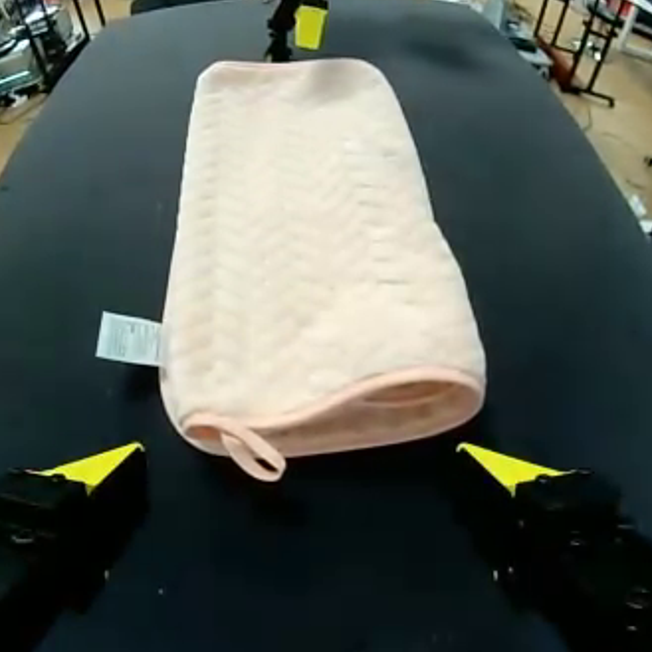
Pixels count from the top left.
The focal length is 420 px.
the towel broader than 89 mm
Yes.
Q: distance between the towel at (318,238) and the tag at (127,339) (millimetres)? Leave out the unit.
132
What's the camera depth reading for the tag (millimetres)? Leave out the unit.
241
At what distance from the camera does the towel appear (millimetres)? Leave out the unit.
257
